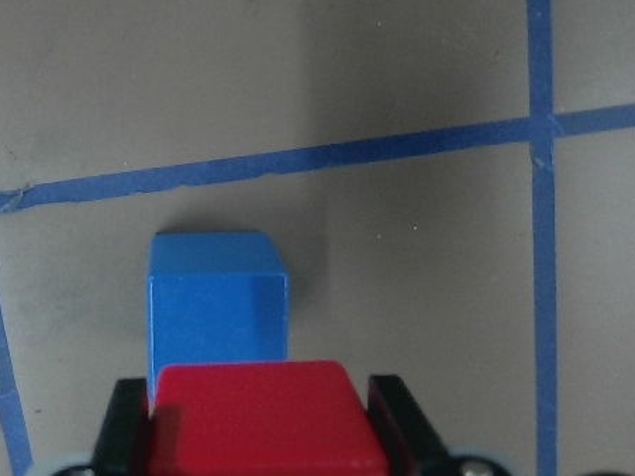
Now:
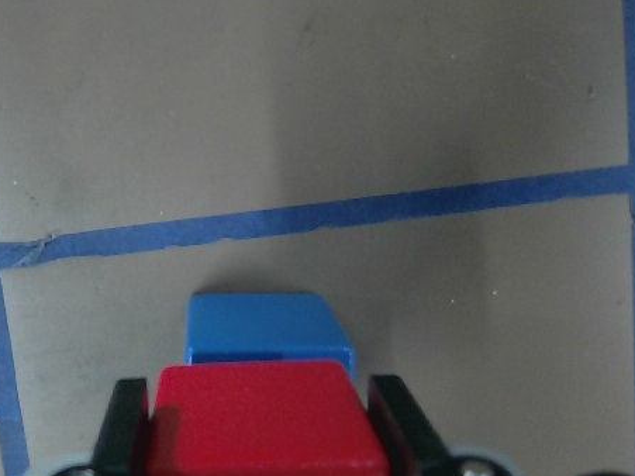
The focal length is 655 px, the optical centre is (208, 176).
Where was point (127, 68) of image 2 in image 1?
[92, 36]
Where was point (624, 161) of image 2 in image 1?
[526, 113]
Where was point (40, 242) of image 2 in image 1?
[19, 191]
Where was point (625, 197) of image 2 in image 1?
[527, 145]
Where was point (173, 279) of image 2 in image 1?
[138, 222]
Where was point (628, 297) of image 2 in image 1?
[529, 231]
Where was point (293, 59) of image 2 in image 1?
[239, 27]
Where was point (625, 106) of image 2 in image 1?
[527, 66]
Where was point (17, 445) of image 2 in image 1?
[4, 368]
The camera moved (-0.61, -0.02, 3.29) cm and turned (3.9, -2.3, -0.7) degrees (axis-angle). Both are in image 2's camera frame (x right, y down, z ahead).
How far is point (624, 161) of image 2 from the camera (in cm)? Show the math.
Same point in image 1: (526, 113)
Lens distortion: small
Corrected for the turn = (526, 113) rotated by (-3.9, 2.3, 0.7) degrees = (558, 161)
Shift in x = 558 − 624 = -66 px
Pixels from centre = 558 − 208 = 350 px
Depth = (focal length × move right − pixels from centre × move ahead) ÷ shift = (655 × (-0.61) − 350 × 3.29) ÷ (-66) = (-399.55 − 1151.5) ÷ (-66) = -1551.05 ÷ (-66) = 23.5 cm
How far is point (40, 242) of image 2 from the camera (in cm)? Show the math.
Same point in image 1: (19, 191)
Lens distortion: small
Corrected for the turn = (19, 191) rotated by (-3.9, 2.3, 0.7) degrees = (46, 233)
Shift in y = 233 − 242 = -9 px, too small to triangulate
Depth ≈ 23.1 cm
